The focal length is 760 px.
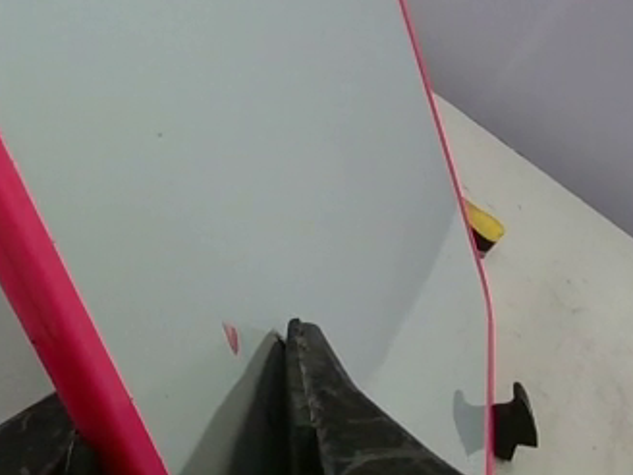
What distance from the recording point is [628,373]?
0.505 metres

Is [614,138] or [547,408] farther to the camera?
[614,138]

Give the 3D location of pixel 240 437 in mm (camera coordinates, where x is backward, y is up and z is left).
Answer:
(-126, -34, 13)

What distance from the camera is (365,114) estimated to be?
25.3cm

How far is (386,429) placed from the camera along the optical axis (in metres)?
0.093

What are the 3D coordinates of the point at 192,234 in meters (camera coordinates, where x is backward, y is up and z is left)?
(-0.130, 0.000, 0.022)

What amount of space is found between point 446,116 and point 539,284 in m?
0.213

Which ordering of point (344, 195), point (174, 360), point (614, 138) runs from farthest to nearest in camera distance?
point (614, 138) > point (344, 195) > point (174, 360)

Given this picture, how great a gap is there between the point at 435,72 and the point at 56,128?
2.544ft

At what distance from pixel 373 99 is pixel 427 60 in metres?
0.600

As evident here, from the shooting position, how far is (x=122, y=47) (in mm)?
124

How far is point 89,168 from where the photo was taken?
0.107m

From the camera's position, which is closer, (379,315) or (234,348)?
(234,348)

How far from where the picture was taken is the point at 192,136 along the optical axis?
0.139 m

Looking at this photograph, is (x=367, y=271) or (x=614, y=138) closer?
(x=367, y=271)

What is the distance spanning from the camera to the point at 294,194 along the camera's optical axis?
0.179 metres

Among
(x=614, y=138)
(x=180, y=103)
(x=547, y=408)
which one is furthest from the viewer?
(x=614, y=138)

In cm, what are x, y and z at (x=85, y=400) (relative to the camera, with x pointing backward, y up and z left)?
(-9.3, -2.1, 2.9)

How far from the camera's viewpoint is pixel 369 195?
9.37 inches

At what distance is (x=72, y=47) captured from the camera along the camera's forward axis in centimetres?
11.0

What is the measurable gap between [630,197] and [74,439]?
79.4 cm

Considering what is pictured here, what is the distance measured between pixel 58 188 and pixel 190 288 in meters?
0.033

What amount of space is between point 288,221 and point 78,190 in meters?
0.074
